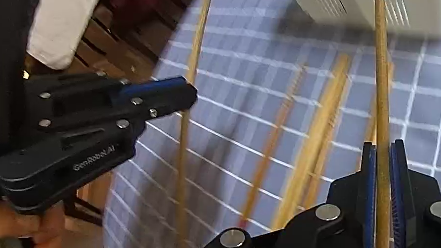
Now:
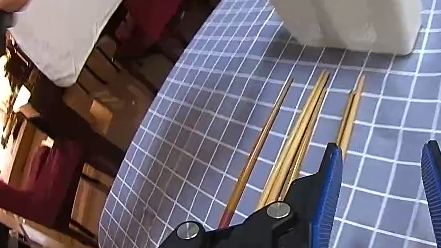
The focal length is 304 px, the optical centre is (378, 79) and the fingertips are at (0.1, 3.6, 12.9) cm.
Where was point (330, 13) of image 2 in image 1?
out of view
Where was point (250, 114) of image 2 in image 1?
[262, 106]
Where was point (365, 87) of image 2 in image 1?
[395, 77]
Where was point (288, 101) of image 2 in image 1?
[304, 91]
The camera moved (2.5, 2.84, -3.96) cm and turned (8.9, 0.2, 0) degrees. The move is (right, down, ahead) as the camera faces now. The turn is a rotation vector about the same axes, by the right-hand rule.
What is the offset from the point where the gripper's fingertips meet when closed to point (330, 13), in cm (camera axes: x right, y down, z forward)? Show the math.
In image 1: out of view, so can't triangulate
Estimated depth ≈ 26.6 cm
Right of the camera ≈ -4.3 cm
Down from the camera ≈ -6.0 cm
Offset = (right, down, depth) − fingertips = (-4.3, -6.0, 26.6) − (0.1, 3.6, 12.9) = (-4.4, -9.6, 13.7) cm
Between the fingers? no
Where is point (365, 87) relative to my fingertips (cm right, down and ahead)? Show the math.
In image 1: (395, 77)
Lens distortion: small
Without the rotation = (395, 77) rotated by (-8.9, -0.2, 0) degrees = (394, 125)
Shift in y = 125 − 87 = 38 px
Pixels from centre = 125 − 79 = 46 px
Depth = (focal length × move down − pixels from centre × move ahead) ÷ shift = (304 × 2.84 − 46 × (-3.96)) ÷ 38 = (863.36 − (-182.16)) ÷ 38 = 1045.52 ÷ 38 = 27.5 cm
Right of the camera = (x − centre x) × depth ÷ focal length = (365 − 378) × 27.5 ÷ 304 = -1.2 cm
Down from the camera = (y − centre y) × depth ÷ focal length = (87 − 79) × 27.5 ÷ 304 = 0.7 cm
Offset = (right, down, depth) − fingertips = (-1.2, 0.7, 27.5) − (0.1, 3.6, 12.9) = (-1.3, -2.9, 14.6) cm
Between the fingers? no
